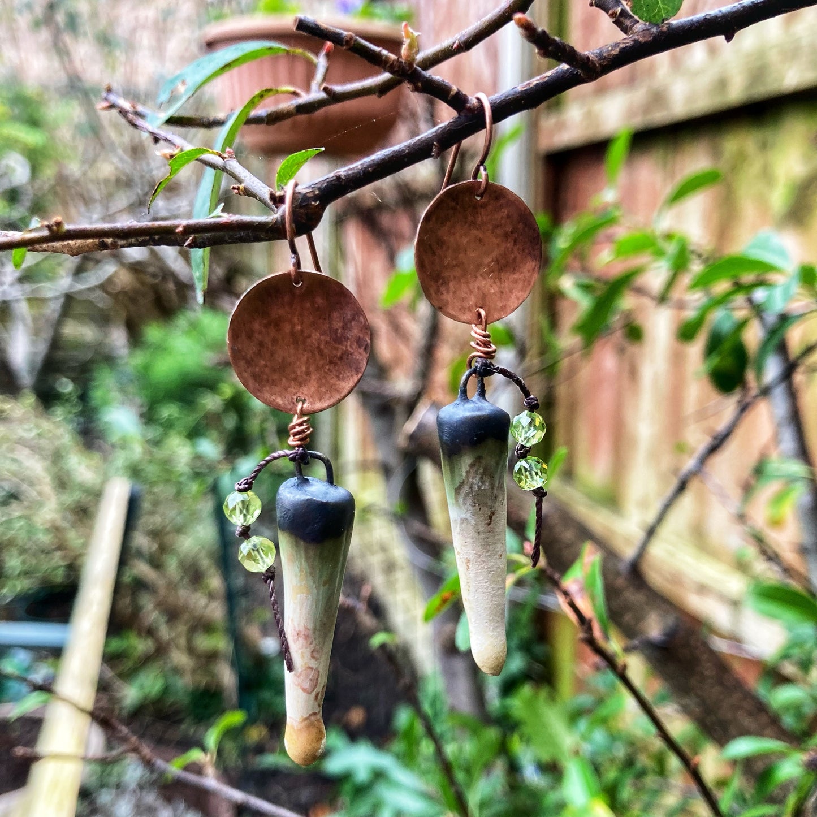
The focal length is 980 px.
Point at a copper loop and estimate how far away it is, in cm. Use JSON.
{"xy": [292, 233], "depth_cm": 13.0}
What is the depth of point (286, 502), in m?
0.14
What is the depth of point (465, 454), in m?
0.14
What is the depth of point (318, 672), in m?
0.14
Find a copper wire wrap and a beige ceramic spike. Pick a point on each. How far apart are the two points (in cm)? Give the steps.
Copper wire wrap: pixel (481, 340), depth ≈ 14.3 cm
Beige ceramic spike: pixel (310, 600), depth ≈ 13.6 cm
Gap in the image plane ≈ 4.4 cm
Depth gap = 14.3 - 13.6 = 0.7 cm
Distance = sqrt(gap in the image plane^2 + depth gap^2) = sqrt(4.4^2 + 0.7^2) = 4.5 cm
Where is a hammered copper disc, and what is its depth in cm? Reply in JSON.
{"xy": [299, 341], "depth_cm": 14.3}
